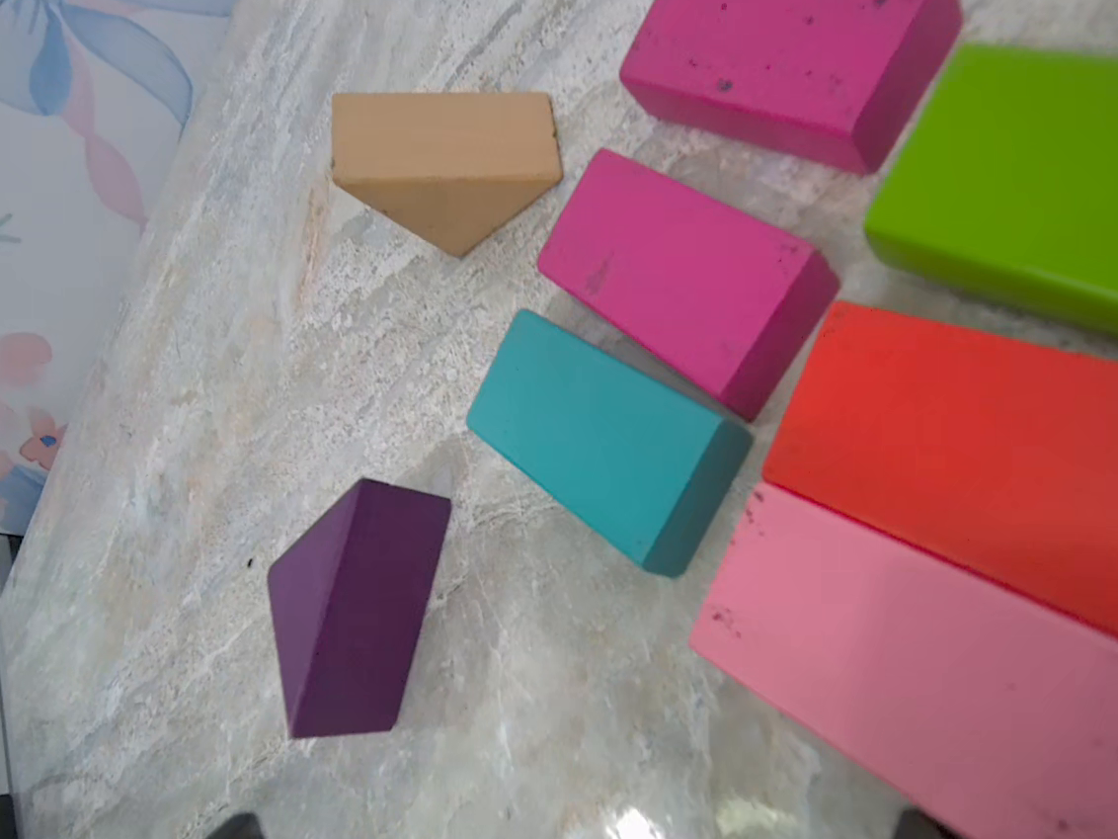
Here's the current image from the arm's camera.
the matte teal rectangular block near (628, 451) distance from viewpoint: 0.13 m
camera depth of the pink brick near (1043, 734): 0.08 m
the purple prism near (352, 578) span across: 0.04 m
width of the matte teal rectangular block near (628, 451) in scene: 0.03 m
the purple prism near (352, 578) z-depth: 0.15 m
